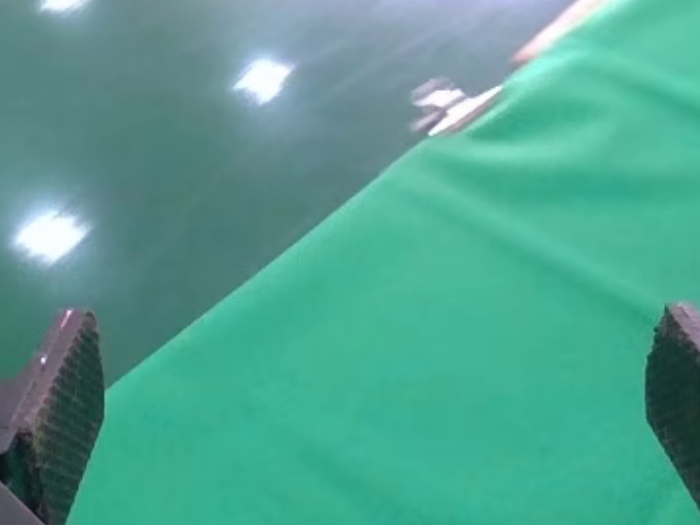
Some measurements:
Is point (156,345) nearer than 1 metre to the camera or not? yes
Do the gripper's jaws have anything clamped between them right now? No, the jaws are wide apart and don't appear to be clamping anything.
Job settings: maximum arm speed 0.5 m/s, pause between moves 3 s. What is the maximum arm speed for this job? The maximum arm speed is 0.5 m/s.
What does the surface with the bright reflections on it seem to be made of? It looks like a smooth, glossy material, perhaps plastic or a coated board.
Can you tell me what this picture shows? A wide-open gripper with dark, textured jaws is seen over a bright green cloth, beside a shiny dark green surface reflecting lights, with a blurry whitish object near the cloth's edge.
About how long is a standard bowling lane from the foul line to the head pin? It is 60 feet, or about 18.3 metres.
